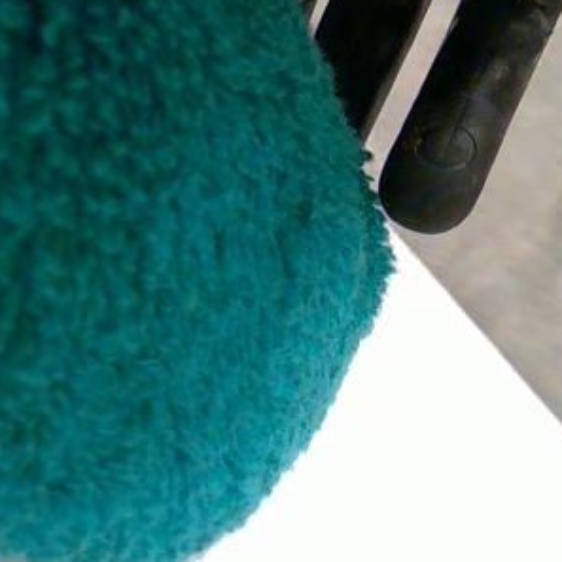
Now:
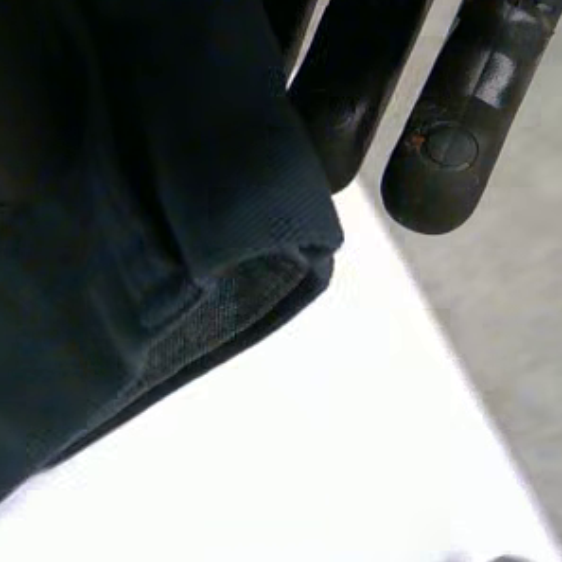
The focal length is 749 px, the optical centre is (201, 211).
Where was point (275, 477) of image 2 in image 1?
out of view
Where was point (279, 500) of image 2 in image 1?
out of view
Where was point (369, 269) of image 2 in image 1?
out of view
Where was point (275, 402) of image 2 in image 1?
out of view
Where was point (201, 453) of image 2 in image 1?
out of view
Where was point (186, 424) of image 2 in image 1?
out of view
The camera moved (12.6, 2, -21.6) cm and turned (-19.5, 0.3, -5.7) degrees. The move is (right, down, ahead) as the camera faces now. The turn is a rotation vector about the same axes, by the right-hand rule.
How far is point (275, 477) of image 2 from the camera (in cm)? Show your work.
Same point in image 1: out of view, so can't triangulate
Depth by eye ≈ 48.6 cm
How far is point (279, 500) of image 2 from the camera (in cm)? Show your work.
Same point in image 1: out of view, so can't triangulate
Depth by eye ≈ 47.7 cm
